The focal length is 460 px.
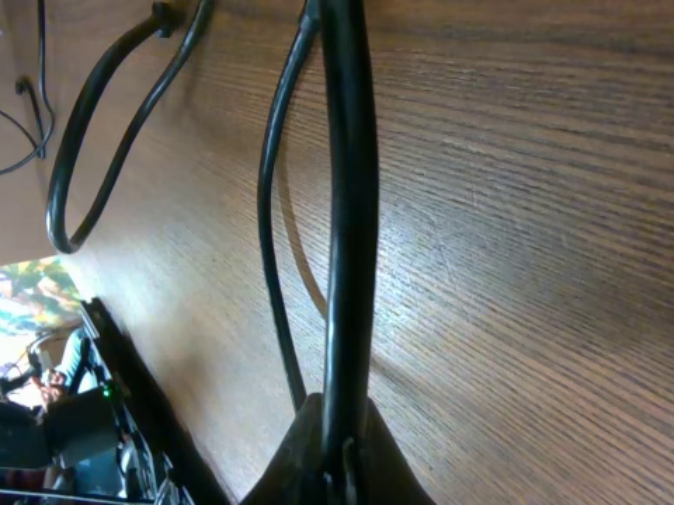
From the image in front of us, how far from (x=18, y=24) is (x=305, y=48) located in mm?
711

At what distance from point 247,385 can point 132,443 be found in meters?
0.226

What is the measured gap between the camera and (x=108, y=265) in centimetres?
49.6

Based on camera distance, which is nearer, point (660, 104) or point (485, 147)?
point (660, 104)

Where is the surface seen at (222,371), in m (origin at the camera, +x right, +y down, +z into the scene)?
(-0.071, 0.074, 0.287)

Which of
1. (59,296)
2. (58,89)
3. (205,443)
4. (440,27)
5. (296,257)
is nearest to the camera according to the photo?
(440,27)

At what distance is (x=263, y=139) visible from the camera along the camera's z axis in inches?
7.51

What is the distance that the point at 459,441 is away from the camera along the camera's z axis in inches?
5.40

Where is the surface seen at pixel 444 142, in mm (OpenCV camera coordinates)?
(28, -29, 119)

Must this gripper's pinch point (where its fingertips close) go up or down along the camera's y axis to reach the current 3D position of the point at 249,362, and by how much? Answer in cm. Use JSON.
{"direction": "down", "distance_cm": 2.6}

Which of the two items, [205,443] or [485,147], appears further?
[205,443]

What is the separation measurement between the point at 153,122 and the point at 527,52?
255 millimetres

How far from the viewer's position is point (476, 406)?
129 millimetres

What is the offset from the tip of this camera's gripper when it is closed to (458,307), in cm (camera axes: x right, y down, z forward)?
(3.2, -1.9, 3.2)

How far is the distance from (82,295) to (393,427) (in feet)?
2.247

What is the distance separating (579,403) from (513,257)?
0.037m

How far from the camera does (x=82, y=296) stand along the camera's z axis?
2.334 feet

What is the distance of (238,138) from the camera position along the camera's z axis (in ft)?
0.684

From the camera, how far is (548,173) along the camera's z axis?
0.099 metres

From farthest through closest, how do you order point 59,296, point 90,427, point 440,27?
point 59,296 → point 90,427 → point 440,27

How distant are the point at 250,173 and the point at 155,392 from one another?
0.322 meters

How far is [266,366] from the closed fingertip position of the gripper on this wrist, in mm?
147

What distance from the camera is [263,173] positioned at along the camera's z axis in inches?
7.38

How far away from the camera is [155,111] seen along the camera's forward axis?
0.939 ft

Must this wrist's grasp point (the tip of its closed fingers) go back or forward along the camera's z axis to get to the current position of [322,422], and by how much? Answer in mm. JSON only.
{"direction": "back", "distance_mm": 19}

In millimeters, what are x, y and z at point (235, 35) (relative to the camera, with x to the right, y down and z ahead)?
(-43, -91, 192)
